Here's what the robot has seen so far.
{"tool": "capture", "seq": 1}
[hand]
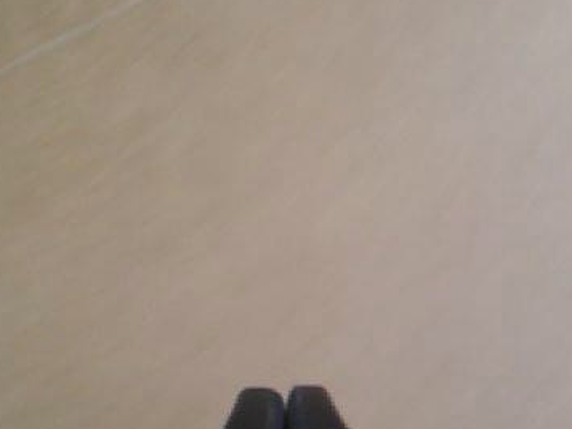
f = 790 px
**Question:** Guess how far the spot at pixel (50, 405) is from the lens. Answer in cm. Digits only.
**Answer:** 22.6

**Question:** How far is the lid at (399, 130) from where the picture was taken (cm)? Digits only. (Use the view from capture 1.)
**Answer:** 27.2

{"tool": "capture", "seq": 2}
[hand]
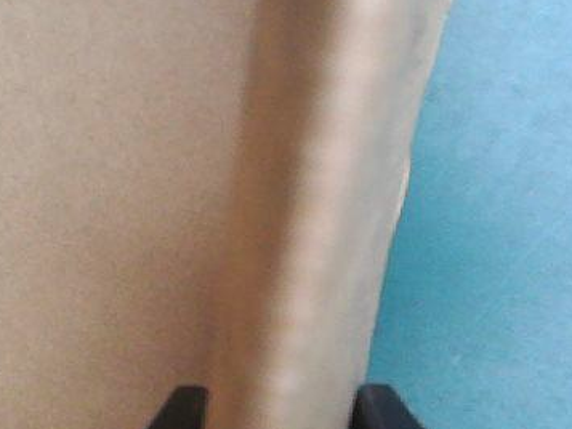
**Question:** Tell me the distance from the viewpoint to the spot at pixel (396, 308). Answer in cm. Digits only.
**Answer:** 18.6

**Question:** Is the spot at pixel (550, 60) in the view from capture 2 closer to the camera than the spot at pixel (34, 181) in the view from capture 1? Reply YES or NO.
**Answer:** YES.

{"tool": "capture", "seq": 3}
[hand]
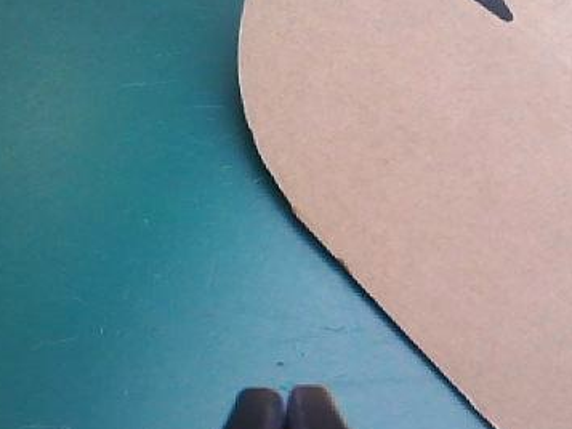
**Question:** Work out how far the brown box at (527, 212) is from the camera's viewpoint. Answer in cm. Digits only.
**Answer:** 28.7

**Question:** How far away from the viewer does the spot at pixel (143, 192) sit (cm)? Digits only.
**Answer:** 28.2

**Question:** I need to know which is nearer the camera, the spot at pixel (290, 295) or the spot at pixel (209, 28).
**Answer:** spot at pixel (290, 295)

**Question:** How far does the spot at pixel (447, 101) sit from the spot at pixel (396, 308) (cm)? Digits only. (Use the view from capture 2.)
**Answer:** 4.9

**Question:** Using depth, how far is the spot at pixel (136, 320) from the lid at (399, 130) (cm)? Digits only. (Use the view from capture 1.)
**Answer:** 10.9

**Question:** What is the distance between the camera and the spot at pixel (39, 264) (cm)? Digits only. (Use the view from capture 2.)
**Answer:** 17.5

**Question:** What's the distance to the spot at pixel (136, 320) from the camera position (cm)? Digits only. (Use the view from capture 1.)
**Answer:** 23.8

